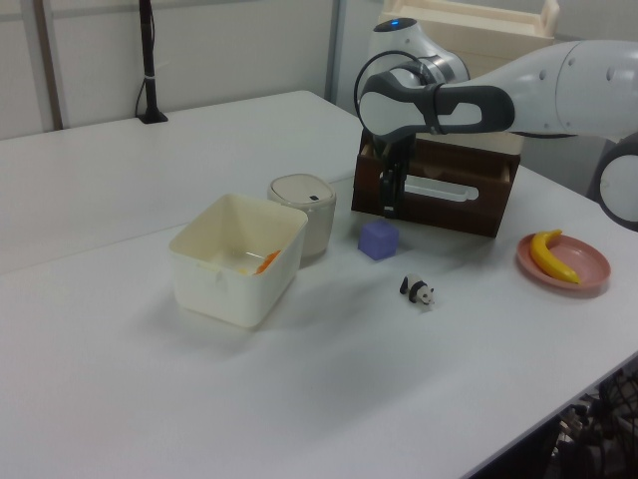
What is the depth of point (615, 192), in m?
0.606
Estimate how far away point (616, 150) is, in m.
0.614
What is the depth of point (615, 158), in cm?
61.0
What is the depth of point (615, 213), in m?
0.619
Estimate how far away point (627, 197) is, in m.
0.596
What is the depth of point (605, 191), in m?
0.621
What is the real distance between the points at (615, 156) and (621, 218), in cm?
6.3
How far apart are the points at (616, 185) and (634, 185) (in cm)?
1.9
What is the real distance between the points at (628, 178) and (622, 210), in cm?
3.4
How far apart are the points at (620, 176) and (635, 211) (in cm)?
3.7
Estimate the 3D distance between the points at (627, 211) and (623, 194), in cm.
1.8
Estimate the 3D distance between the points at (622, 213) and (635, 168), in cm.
4.8
